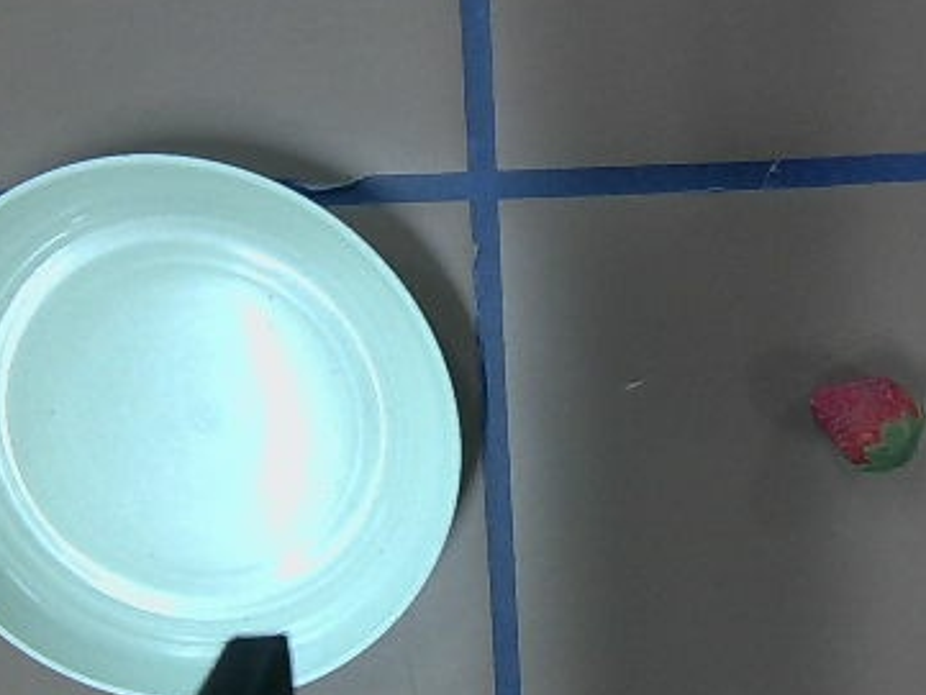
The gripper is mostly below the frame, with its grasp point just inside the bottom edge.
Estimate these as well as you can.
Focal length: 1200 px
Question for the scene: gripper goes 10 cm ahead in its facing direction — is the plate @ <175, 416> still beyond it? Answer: Yep
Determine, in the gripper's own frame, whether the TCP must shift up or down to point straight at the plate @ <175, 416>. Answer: Down
